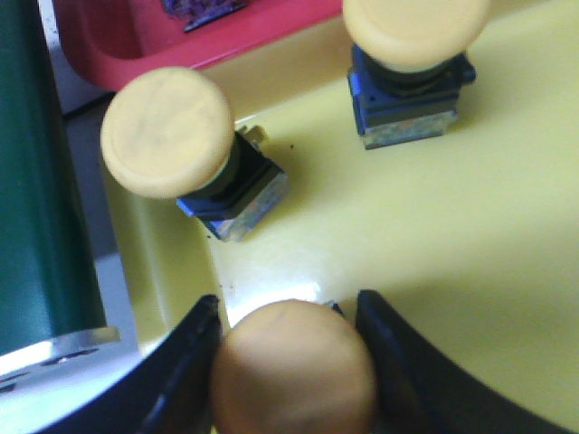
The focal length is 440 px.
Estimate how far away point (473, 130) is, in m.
0.185
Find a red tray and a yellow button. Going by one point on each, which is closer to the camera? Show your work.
Red tray: at (113, 40), depth ≈ 20.1 cm
Yellow button: at (167, 126), depth ≈ 11.9 cm
Depths: 11.9 < 20.1
Closer to the camera: yellow button
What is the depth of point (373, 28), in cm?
11.7
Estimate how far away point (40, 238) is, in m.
0.129
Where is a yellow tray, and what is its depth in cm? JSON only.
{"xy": [457, 223], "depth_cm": 17.7}
